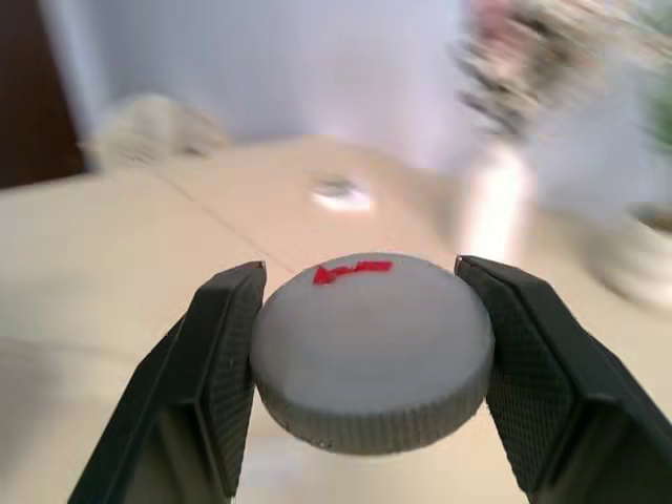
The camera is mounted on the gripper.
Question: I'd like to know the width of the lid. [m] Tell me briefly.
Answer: 0.045 metres or so.

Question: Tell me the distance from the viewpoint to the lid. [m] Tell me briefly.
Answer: 0.073 metres, roughly.

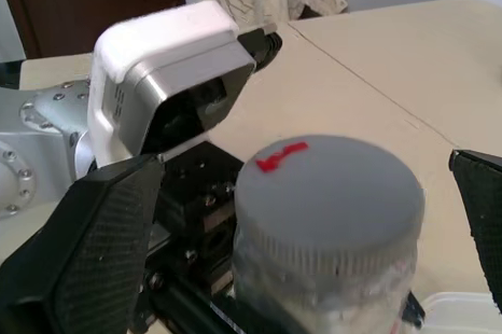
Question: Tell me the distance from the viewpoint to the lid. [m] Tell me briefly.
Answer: 0.096 metres, roughly.

